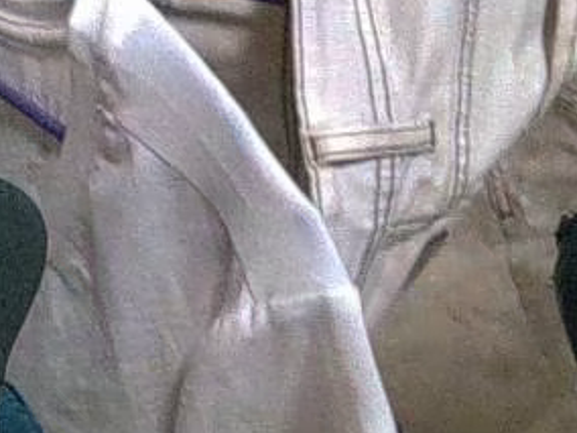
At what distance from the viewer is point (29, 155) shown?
30.6cm

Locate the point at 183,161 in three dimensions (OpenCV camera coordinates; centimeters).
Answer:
(-3.0, -1.6, 23.9)

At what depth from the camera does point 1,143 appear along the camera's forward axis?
12.43 inches

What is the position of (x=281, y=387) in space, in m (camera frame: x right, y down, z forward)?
(-0.002, 0.051, 0.252)

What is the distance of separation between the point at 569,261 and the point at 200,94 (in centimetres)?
14.1

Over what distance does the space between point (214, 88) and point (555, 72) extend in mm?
144

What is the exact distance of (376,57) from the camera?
10.65 inches

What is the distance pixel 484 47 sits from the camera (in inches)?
11.42

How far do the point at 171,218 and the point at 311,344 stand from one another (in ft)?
0.18

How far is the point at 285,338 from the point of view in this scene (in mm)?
244

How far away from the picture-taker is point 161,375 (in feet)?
0.93

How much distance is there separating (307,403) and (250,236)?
0.174ft

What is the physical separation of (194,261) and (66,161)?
61mm

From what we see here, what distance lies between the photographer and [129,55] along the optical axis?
227 mm

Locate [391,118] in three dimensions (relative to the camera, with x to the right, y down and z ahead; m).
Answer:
(0.033, -0.032, 0.272)

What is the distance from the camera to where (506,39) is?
29.5cm

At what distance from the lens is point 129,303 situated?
0.899 feet
